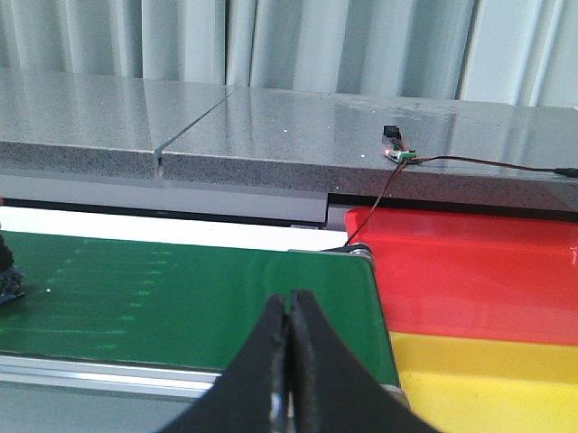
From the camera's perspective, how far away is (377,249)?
553mm

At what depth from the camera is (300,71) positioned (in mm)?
1170

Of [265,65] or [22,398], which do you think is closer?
[22,398]

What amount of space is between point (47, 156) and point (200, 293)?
0.369 metres

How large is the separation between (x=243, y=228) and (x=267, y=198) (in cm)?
5.1

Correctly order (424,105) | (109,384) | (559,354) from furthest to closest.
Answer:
(424,105), (559,354), (109,384)

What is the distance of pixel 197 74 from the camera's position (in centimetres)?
116.3

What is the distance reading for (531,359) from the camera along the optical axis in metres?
0.357

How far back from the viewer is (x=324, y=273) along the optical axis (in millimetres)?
367

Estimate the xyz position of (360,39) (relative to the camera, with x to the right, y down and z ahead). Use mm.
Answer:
(191, -428, 1146)

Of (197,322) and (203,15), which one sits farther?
(203,15)

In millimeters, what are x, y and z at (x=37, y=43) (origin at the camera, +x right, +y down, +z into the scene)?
(-666, -435, 1201)

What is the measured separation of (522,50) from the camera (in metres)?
1.078

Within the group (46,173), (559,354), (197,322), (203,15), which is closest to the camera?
(197,322)

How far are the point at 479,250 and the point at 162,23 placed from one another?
0.953 metres

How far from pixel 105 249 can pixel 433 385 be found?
0.961 ft

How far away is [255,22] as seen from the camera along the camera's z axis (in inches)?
43.59

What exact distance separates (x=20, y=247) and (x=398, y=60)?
0.997m

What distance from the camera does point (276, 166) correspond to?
1.842ft

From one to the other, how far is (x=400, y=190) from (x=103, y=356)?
40.0 centimetres

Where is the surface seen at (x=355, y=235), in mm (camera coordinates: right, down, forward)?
(83, 36, 532)

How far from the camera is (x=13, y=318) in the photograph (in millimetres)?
299

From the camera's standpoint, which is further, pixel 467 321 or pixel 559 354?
pixel 467 321
